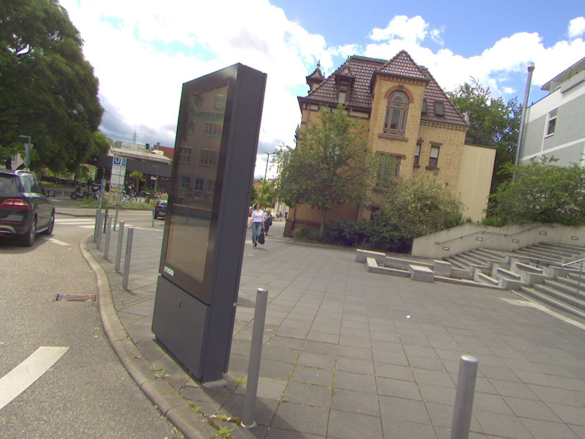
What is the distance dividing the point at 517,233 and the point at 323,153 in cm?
1130

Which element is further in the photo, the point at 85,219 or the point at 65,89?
the point at 65,89

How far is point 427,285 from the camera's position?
414 inches

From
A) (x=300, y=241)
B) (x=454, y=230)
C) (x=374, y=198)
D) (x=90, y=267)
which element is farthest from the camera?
(x=374, y=198)

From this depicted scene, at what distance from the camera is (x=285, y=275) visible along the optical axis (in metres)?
9.59

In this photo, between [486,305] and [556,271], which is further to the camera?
[556,271]

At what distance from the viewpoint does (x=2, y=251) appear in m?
9.14

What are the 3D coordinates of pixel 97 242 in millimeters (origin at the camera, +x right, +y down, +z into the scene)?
(-5610, 657, 11894)

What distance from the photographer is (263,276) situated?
9422 mm

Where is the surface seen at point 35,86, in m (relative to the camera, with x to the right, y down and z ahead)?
(-19.24, -9.65, 31.44)

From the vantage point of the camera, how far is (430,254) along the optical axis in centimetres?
2034

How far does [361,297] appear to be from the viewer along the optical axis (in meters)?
7.84

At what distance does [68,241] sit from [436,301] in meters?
10.1

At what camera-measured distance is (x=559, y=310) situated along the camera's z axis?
8.84m

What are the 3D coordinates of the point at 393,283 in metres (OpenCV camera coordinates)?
(2.71, 1.65, 10.22)

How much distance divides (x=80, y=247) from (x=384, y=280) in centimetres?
810

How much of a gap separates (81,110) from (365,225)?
32749 mm

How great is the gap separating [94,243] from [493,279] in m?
12.6

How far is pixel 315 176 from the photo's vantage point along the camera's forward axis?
20586 millimetres

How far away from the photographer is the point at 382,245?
811 inches

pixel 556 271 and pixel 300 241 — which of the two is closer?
pixel 556 271

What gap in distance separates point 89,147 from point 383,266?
109ft

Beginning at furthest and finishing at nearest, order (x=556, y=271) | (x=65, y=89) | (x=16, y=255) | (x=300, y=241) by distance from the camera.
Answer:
(x=65, y=89)
(x=300, y=241)
(x=556, y=271)
(x=16, y=255)
